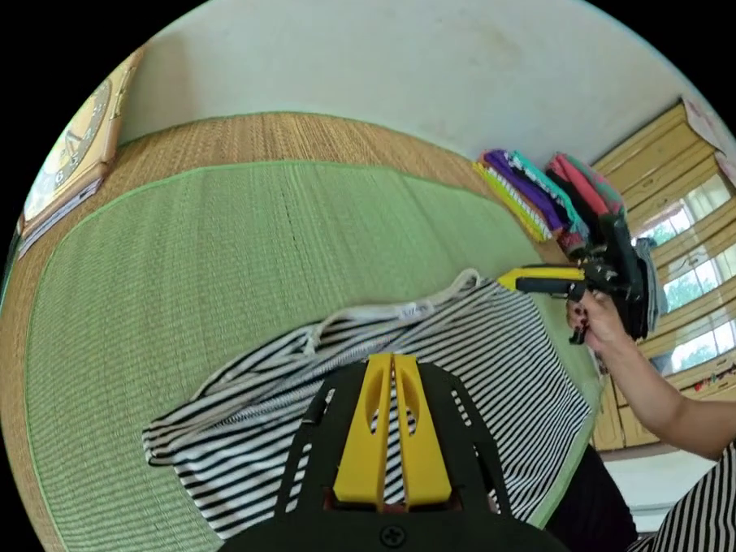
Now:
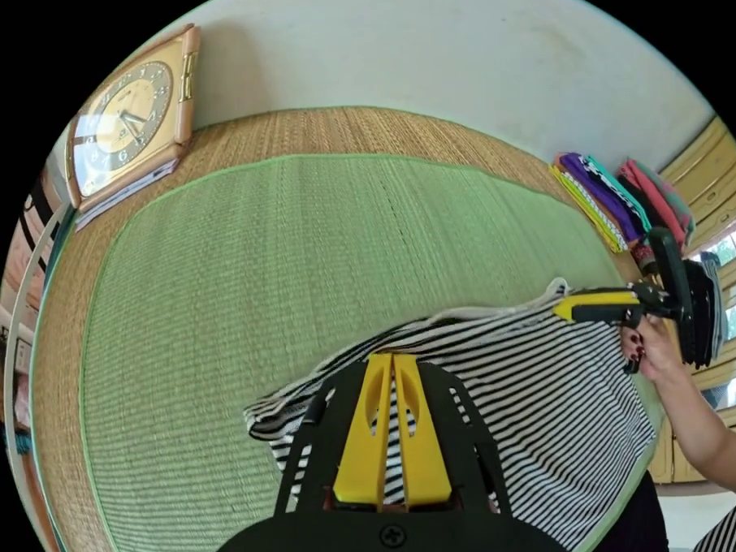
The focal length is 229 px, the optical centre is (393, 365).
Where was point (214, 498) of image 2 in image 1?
[139, 518]
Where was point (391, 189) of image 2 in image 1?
[289, 195]
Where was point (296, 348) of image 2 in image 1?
[187, 366]
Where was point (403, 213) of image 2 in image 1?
[298, 218]
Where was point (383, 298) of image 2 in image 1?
[270, 307]
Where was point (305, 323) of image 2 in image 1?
[195, 340]
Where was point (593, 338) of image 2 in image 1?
[509, 325]
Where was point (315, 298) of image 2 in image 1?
[204, 314]
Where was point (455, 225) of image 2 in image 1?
[353, 226]
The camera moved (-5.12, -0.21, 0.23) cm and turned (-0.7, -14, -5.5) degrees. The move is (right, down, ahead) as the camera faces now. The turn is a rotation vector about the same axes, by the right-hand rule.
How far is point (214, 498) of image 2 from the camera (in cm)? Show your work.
In image 1: (139, 518)
Lens distortion: too large to triangulate
Depth by eye: about 13.8 cm
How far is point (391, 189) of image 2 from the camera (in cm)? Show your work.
In image 1: (289, 195)
Lens distortion: too large to triangulate
Depth by eye: about 25.4 cm
